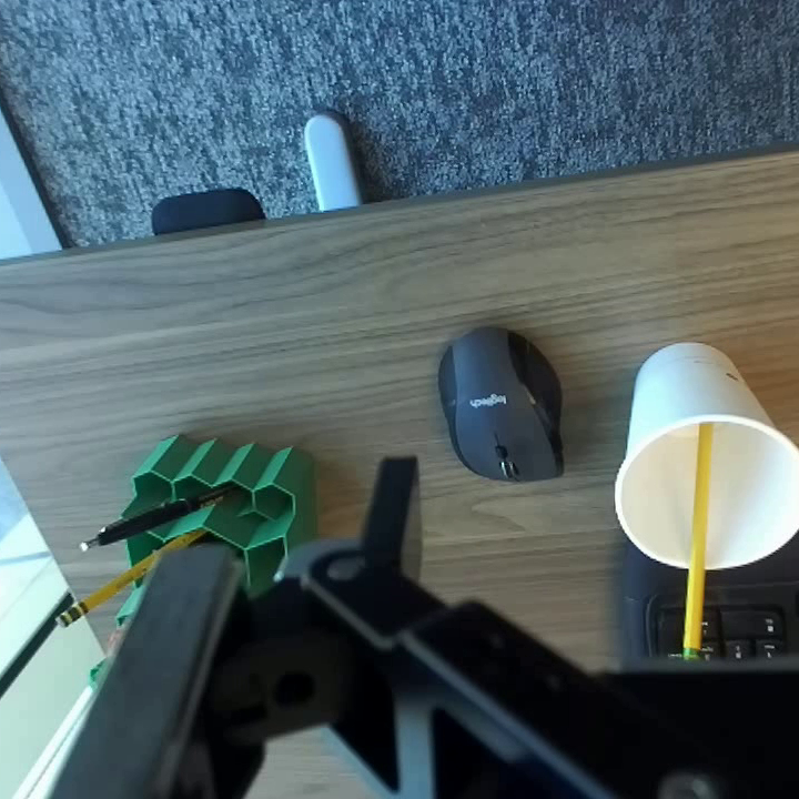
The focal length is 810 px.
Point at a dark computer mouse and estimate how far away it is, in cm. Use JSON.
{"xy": [501, 392], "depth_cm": 45.3}
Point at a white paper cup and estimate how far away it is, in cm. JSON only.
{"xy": [693, 390], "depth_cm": 40.3}
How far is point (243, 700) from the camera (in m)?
0.109
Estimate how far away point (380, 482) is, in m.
0.142
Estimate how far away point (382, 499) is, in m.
0.138
